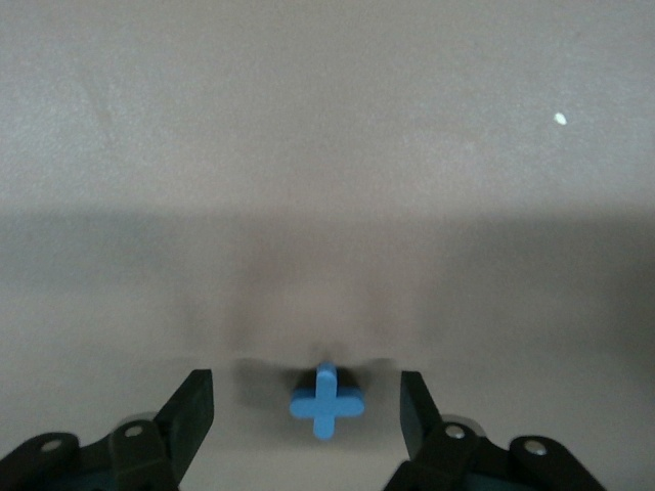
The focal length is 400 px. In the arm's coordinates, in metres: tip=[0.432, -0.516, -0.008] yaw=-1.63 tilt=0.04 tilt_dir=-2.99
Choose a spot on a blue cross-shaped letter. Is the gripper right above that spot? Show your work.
Blue cross-shaped letter: pixel (325, 402)
Spot straight below the gripper: (305, 399)
Error right in the picture: about 0.009 m
Error up in the picture: about 0.001 m
Picture right, in the arm's axes = (cos(yaw), sin(yaw)) = (cos(-1.63), sin(-1.63)) = (-0.059, -0.998)
Picture up, in the arm's axes = (-sin(yaw), cos(yaw)) = (0.998, -0.059)
Move = error right * picture right + error up * picture up = 0.009 * (-0.059, -0.998) + 0.001 * (0.998, -0.059) = (0.000, -0.009) m
Goal = tip + move = (0.432, -0.516) + (0.000, -0.009) = (0.432, -0.525) m
Length of the move = sqrt(0.000^2 + (-0.009)^2) = 0.009 m
Lined up (within 0.02 m)? 0.009 < 0.02, so yes
